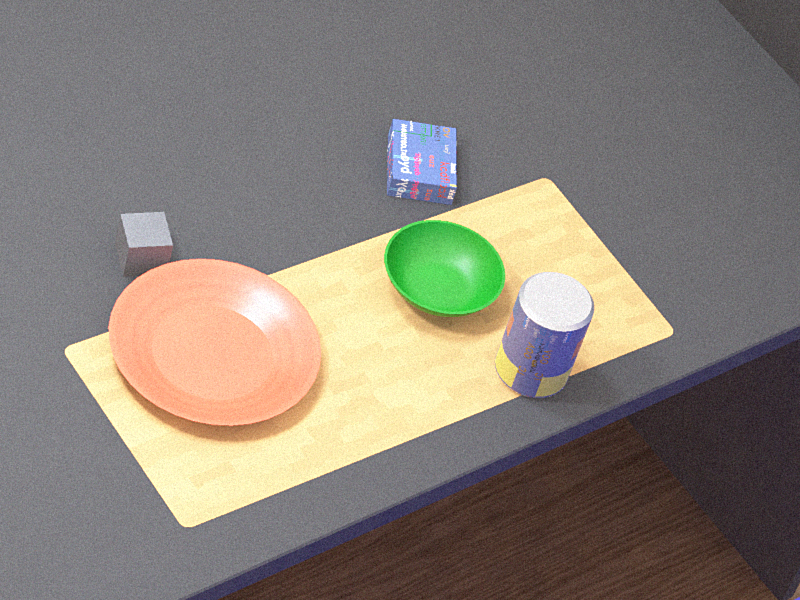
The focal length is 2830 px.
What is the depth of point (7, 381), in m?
2.630
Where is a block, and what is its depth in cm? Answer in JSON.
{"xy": [143, 242], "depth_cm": 271.8}
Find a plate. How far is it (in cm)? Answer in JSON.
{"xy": [214, 342], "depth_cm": 270.6}
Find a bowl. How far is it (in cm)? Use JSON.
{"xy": [444, 268], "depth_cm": 283.0}
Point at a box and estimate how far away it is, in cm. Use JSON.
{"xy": [422, 162], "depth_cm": 288.8}
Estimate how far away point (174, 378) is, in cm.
266.7
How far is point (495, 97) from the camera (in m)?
3.012
